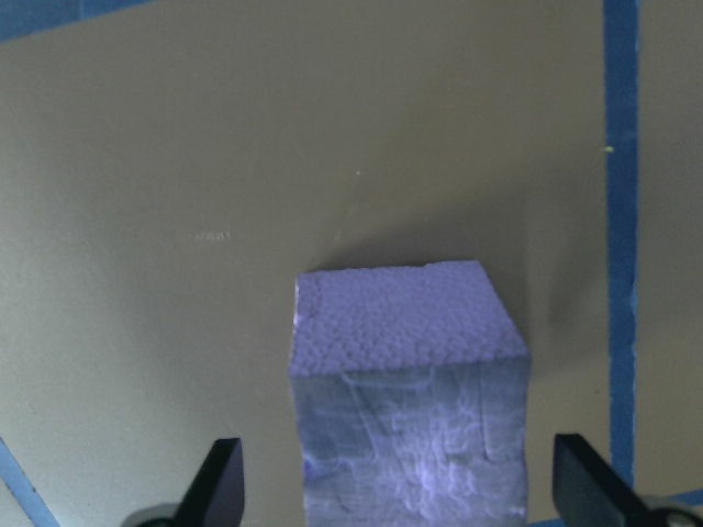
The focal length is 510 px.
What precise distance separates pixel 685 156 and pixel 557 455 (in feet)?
0.333

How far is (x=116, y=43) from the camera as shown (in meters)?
0.140

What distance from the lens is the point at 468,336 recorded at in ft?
0.446

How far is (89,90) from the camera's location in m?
0.144

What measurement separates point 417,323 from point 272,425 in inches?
3.43

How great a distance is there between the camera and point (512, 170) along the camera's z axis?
159mm

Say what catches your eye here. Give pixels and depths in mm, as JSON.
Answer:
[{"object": "purple block", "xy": [410, 385], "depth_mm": 129}]

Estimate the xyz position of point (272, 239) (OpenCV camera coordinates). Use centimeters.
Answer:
(-2.8, -0.7, 16.5)

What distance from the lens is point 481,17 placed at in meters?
0.141

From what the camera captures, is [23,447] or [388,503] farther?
[23,447]

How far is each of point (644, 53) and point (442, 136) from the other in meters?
0.063

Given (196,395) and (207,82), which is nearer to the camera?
(207,82)

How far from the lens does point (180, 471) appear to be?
0.671ft

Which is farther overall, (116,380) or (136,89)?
(116,380)

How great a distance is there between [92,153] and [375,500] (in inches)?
5.15

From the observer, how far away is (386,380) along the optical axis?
128 mm

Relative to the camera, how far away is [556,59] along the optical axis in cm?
14.7

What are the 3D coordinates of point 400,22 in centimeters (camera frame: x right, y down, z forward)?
(1.2, -6.6, 14.1)
